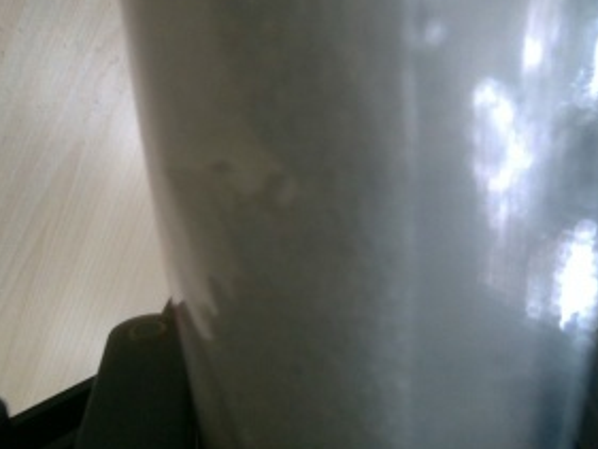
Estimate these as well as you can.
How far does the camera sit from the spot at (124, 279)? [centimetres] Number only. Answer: 35.8
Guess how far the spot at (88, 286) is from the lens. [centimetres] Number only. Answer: 31.1
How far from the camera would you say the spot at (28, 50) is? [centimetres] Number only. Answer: 19.3
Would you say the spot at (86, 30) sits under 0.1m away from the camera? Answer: No.
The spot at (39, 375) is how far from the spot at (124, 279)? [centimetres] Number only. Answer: 8.9
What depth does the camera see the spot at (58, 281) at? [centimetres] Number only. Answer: 27.8
